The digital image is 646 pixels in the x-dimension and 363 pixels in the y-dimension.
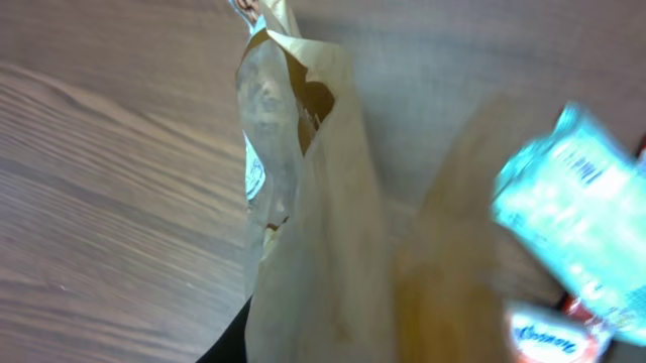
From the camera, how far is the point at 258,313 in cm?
7.3

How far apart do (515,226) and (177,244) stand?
234 millimetres

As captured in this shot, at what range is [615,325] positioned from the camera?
0.585 feet

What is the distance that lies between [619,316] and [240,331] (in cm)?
21.6

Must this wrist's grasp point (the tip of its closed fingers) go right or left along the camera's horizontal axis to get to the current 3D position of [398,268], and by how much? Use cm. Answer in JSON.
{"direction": "right", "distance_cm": 5.4}

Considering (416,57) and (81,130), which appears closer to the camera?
(416,57)

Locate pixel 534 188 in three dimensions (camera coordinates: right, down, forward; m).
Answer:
(0.128, 0.005, 0.194)

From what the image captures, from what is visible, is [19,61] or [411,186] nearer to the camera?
[411,186]

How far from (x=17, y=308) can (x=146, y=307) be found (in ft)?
0.394

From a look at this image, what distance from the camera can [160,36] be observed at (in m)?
0.228

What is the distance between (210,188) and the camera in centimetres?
23.9

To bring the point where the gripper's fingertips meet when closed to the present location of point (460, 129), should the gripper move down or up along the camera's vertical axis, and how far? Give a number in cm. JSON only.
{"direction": "up", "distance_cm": 6.8}

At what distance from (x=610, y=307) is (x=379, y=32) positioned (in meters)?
0.208

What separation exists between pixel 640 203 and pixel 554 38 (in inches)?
4.16

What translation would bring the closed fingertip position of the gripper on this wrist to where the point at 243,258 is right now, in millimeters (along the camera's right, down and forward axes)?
(-57, 24, 149)

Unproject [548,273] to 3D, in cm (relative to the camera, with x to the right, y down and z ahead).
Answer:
(15.3, 6.3, 21.7)

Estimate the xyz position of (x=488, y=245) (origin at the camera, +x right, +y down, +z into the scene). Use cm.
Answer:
(11.3, 4.4, 21.9)

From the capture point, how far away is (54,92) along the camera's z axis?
245 mm

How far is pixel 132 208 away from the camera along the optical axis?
24.9cm

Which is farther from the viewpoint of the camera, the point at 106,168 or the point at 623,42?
the point at 106,168

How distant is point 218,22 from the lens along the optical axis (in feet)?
0.729

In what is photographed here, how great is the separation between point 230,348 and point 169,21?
9.30 inches

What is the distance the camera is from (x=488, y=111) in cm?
20.8

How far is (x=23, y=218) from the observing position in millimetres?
263

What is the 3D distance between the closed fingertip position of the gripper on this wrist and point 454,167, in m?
0.156
